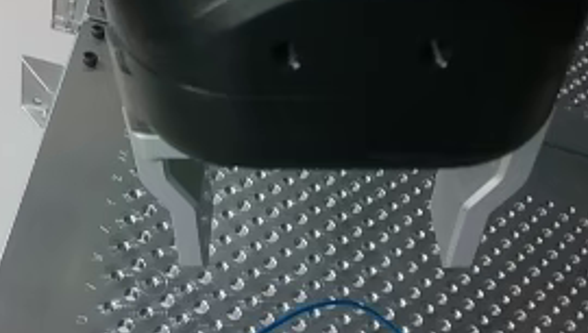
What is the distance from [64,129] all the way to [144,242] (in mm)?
94

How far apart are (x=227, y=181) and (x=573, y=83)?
0.393 metres

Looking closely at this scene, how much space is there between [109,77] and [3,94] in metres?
0.081

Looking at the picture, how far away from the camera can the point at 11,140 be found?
44.6 cm

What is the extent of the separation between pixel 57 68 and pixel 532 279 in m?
0.374

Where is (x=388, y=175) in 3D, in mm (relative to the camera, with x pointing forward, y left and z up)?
(498, -71, -7)

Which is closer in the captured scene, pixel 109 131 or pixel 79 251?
pixel 79 251

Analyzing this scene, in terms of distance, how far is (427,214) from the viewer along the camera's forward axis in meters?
0.485

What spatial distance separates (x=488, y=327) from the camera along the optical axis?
17.29 inches

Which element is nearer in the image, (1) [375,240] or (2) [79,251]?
(2) [79,251]

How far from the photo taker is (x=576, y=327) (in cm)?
46.6

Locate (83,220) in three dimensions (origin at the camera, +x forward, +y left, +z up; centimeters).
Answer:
(39.0, 12.5, -3.2)

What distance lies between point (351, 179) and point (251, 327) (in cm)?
14.7

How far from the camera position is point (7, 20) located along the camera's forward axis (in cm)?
53.3

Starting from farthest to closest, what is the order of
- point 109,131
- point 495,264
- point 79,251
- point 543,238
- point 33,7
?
point 33,7 → point 543,238 → point 495,264 → point 109,131 → point 79,251

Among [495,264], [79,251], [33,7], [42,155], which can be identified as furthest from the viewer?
[33,7]

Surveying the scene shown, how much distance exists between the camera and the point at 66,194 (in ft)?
1.300

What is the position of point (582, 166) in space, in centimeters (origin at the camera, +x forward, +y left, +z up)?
(58.2, -24.9, -0.1)

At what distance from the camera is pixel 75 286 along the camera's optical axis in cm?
36.2

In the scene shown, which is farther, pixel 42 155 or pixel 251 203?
pixel 251 203

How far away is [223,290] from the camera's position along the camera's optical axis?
391 mm

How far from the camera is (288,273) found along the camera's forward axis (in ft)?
1.356

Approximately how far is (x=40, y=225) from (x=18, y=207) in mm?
17
